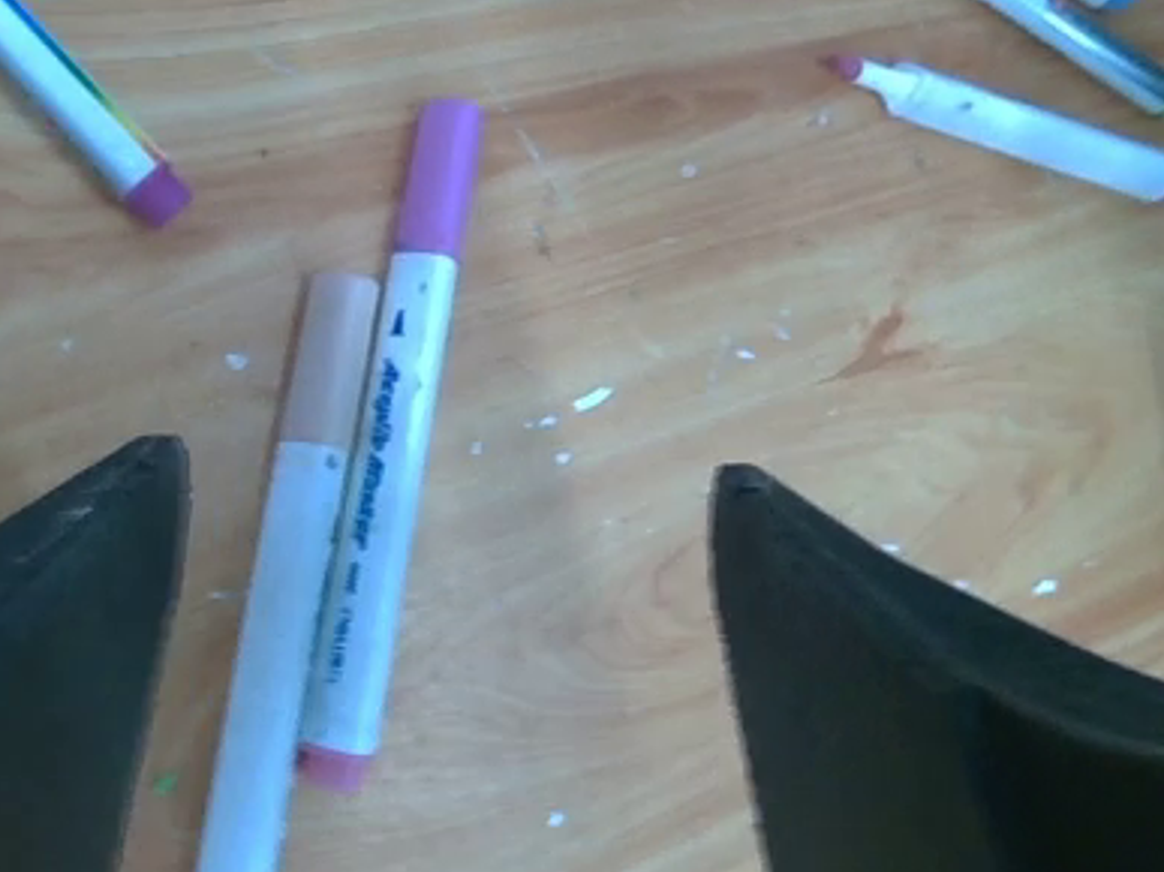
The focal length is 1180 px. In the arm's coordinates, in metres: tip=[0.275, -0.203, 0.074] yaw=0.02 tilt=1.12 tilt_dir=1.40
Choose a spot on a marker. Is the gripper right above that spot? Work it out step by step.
Marker: pixel (359, 620)
Where the gripper would land: (326, 501)
Offset right in the picture ≈ 0.008 m
Offset up in the picture ≈ -0.019 m
Picture right, in the arm's axes = (cos(yaw), sin(yaw)) = (cos(0.02), sin(0.02)) = (1.000, 0.020)
Picture up, in the arm's axes = (-sin(yaw), cos(yaw)) = (-0.020, 1.000)
Move = offset right × picture right + offset up × picture up = 0.008 × (1.000, 0.020) + (-0.019) × (-0.020, 1.000) = (0.008, -0.019) m
Goal = tip + move = (0.275, -0.203) + (0.008, -0.019) = (0.283, -0.222) m
Distance to move = √(0.008² + (-0.019)²) = 0.021 m
Lined up (within 0.02 m)? 0.021 ≥ 0.02, so no
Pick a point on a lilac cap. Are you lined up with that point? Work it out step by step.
Lilac cap: pixel (446, 148)
Where the gripper would land: (326, 501)
Offset right in the picture ≈ 0.018 m
Offset up in the picture ≈ 0.065 m
Picture right, in the arm's axes = (cos(yaw), sin(yaw)) = (cos(0.02), sin(0.02)) = (1.000, 0.020)
Picture up, in the arm's axes = (-sin(yaw), cos(yaw)) = (-0.020, 1.000)
Move = offset right × picture right + offset up × picture up = 0.018 × (1.000, 0.020) + 0.065 × (-0.020, 1.000) = (0.017, 0.065) m
Goal = tip + move = (0.275, -0.203) + (0.017, 0.065) = (0.292, -0.138) m
Distance to move = √(0.017² + 0.065²) = 0.067 m
Lined up (within 0.02 m)? 0.067 ≥ 0.02, so no
